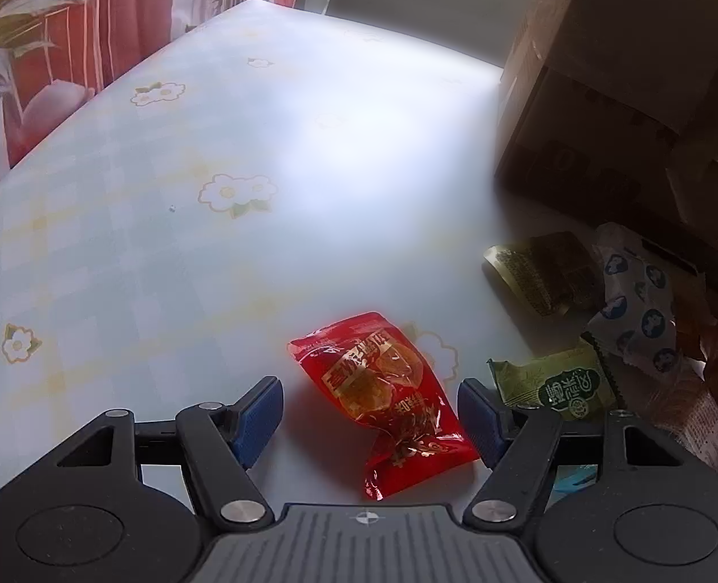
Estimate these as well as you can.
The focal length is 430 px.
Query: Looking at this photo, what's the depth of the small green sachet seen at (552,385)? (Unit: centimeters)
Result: about 18.0 cm
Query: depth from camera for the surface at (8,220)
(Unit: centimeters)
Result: about 19.8 cm
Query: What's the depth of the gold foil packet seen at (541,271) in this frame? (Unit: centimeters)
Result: about 23.6 cm
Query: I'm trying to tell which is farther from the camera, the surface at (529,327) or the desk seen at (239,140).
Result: the desk seen at (239,140)
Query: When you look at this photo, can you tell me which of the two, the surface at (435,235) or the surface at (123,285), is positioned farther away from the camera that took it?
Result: the surface at (435,235)
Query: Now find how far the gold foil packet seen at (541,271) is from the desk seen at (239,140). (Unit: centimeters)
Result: about 21.1 cm
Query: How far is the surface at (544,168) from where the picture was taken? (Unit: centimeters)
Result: about 26.2 cm
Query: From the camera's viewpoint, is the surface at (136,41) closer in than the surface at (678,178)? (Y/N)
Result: N
